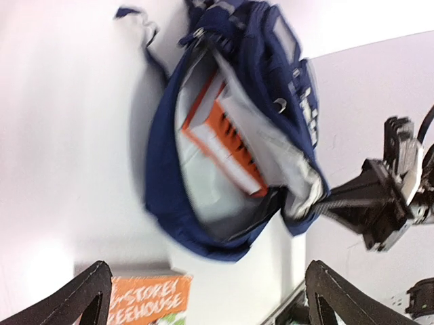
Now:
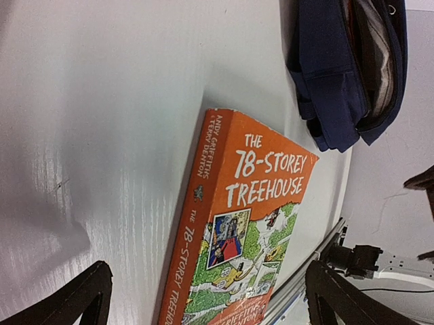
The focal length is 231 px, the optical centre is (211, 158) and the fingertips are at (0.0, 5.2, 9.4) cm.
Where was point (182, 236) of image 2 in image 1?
out of view
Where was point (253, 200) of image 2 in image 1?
[123, 321]
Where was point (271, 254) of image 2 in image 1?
out of view
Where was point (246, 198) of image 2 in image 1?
[115, 321]
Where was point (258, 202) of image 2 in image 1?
[128, 322]
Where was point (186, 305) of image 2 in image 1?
out of view
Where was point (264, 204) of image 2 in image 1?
[136, 321]
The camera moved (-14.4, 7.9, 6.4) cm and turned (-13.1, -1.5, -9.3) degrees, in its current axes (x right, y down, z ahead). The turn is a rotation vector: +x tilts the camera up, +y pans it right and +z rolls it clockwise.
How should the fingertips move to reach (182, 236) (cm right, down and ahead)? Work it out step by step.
Match in image 1: out of view, so can't triangulate
Estimated depth ≈ 14.5 cm
Right of the camera ≈ -1.9 cm
Down from the camera ≈ 5.1 cm
Offset = (right, down, depth) − fingertips = (-1.9, 5.1, 14.5) − (0.0, 5.2, 9.4) = (-1.9, -0.1, 5.1) cm
Between the fingers? no
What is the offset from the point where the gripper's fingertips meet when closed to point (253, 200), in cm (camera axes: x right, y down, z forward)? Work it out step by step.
Match in image 1: (123, 321)
Lens distortion: too large to triangulate
Estimated depth ≈ 16.6 cm
Right of the camera = (x − centre x) × depth / focal length = (253 − 211) × 16.6 / 231 = 3.0 cm
Down from the camera = (y − centre y) × depth / focal length = (200 − 158) × 16.6 / 231 = 3.0 cm
Offset = (right, down, depth) − fingertips = (3.0, 3.0, 16.6) − (0.0, 5.2, 9.4) = (3.0, -2.2, 7.2) cm
Between the fingers? no
